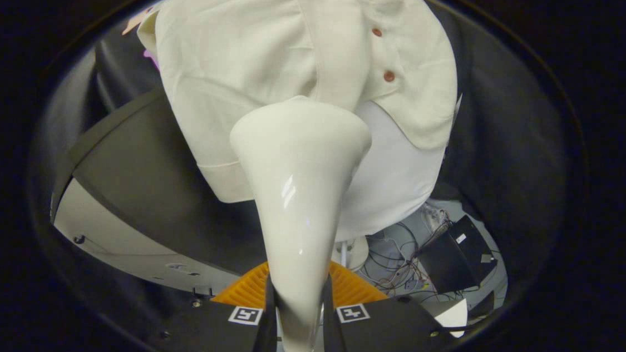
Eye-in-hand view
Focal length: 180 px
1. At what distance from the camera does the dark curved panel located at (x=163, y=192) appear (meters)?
I'd say 0.144 meters.
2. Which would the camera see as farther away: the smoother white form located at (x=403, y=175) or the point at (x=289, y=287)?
That's the smoother white form located at (x=403, y=175).
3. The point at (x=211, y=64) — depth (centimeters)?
13.3 centimeters, roughly.
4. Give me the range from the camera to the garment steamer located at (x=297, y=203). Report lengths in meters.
About 0.099 meters.
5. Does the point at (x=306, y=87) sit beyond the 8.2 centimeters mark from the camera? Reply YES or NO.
YES
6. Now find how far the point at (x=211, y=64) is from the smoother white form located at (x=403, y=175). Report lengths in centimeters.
It's about 31.1 centimeters.
